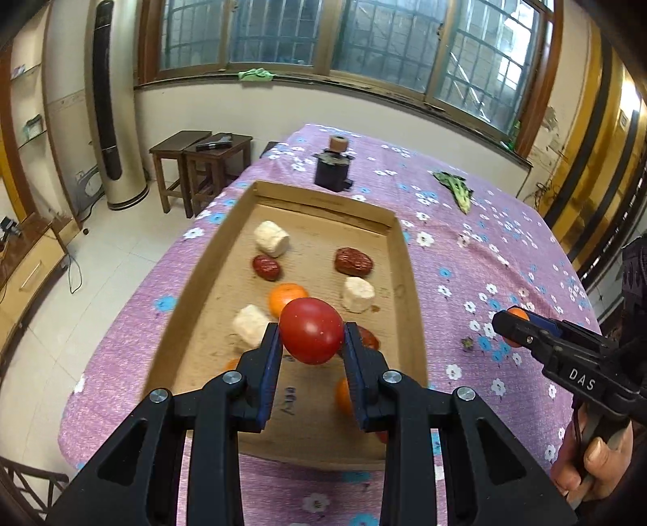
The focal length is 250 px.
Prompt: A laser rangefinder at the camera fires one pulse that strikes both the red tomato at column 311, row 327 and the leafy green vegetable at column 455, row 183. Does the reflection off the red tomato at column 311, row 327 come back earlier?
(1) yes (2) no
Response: 1

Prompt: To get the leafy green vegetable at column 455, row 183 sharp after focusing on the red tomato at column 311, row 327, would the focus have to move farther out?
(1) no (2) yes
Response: 2

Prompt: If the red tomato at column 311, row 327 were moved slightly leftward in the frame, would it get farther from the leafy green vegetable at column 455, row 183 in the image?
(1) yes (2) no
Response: 1

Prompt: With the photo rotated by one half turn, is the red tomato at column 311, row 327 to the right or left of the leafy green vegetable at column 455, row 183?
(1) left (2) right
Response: 2

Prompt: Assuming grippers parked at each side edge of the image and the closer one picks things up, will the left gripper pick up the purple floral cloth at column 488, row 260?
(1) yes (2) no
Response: 2

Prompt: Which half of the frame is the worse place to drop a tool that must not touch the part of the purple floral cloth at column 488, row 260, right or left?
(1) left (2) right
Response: 2

